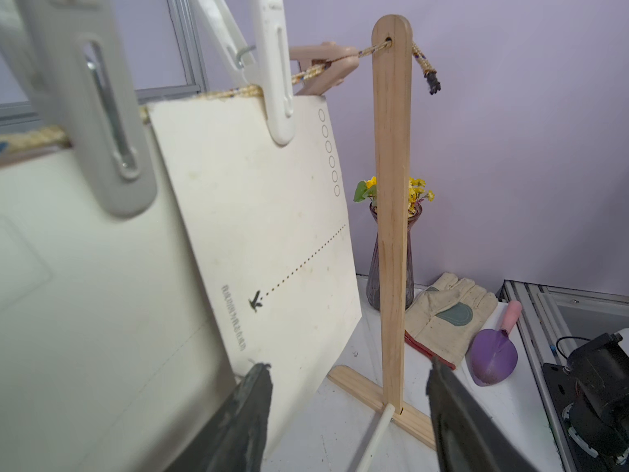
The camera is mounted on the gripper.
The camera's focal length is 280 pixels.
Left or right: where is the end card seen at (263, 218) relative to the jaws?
left

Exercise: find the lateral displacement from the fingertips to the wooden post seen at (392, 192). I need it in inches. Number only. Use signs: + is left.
-1.4

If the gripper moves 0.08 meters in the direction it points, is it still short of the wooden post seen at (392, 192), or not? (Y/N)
Y

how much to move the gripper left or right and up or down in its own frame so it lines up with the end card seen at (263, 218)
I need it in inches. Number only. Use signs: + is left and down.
(1.5, -1.4)

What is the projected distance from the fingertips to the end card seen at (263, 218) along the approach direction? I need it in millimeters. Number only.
43

